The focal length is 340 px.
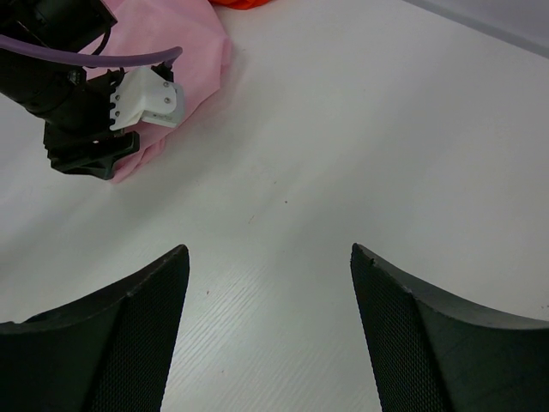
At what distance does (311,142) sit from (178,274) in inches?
12.68

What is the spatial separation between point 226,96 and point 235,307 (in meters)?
0.288

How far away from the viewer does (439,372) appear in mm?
71

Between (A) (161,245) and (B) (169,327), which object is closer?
(B) (169,327)

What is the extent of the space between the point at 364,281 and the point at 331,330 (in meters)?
0.230

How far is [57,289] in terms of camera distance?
402 millimetres

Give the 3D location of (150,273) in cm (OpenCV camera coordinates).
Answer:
(-4.0, 2.2, 10.9)

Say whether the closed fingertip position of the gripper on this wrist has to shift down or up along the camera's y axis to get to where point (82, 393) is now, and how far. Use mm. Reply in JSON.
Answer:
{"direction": "down", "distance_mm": 18}

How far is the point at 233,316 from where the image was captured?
35.9cm

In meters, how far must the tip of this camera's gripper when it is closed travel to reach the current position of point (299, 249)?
0.230

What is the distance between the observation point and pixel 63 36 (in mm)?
269

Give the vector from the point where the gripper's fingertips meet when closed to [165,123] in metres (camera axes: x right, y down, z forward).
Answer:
(-0.106, -0.104, 0.186)

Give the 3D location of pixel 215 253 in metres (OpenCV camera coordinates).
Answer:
(-0.066, 0.054, 0.388)

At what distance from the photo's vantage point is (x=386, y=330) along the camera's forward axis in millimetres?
105

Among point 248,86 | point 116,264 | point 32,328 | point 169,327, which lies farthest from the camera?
point 248,86

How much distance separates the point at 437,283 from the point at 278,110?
0.934ft

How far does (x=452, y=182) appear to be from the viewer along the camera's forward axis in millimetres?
377

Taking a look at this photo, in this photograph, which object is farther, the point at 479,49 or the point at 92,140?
the point at 479,49

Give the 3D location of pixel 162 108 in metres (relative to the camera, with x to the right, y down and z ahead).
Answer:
(-0.106, -0.094, 0.321)

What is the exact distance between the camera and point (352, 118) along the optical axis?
42.9cm

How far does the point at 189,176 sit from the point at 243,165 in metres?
0.072

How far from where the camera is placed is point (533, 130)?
386 millimetres

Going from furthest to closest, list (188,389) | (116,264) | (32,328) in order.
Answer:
1. (116,264)
2. (188,389)
3. (32,328)

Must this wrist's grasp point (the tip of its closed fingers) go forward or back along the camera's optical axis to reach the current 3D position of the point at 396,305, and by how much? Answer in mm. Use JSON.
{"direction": "back", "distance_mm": 53}

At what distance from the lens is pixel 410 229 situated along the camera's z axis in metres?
0.364

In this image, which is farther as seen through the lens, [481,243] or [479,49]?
[479,49]

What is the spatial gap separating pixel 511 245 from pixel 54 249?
1.741 feet
